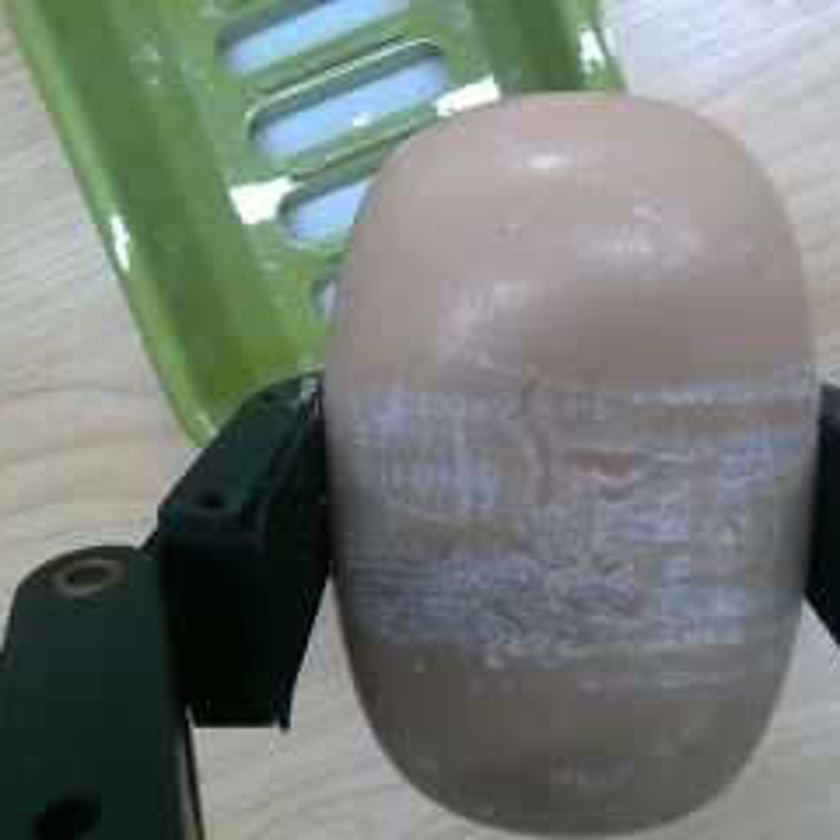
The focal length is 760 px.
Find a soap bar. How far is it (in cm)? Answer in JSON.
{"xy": [575, 390], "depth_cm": 7.4}
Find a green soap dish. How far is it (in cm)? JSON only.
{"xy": [236, 106], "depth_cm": 15.0}
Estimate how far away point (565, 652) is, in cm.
7.8
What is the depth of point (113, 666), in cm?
5.8
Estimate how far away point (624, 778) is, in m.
0.079
